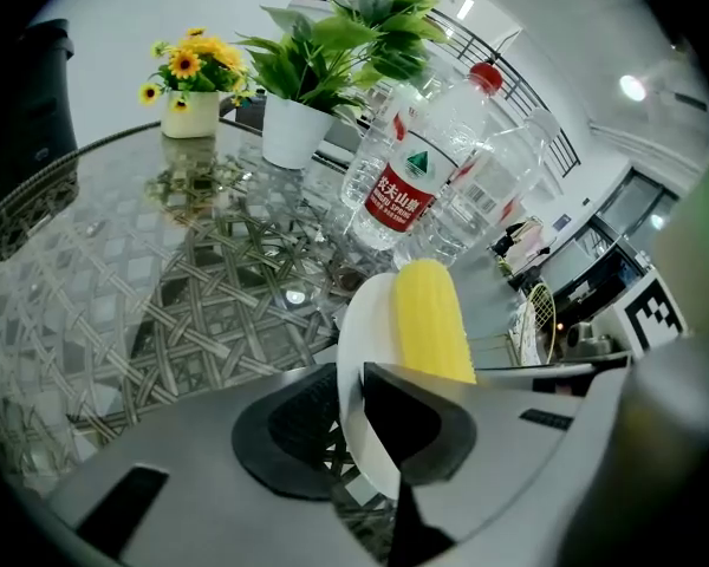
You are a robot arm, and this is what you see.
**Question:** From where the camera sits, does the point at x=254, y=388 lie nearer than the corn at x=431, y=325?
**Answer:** Yes.

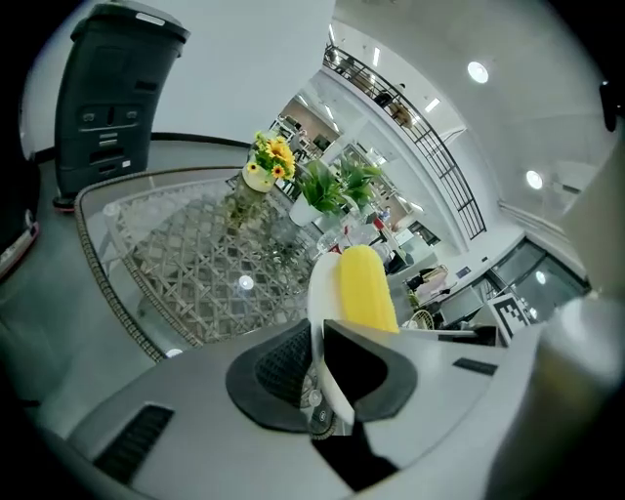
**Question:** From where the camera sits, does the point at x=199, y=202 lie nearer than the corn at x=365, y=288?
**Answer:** No.

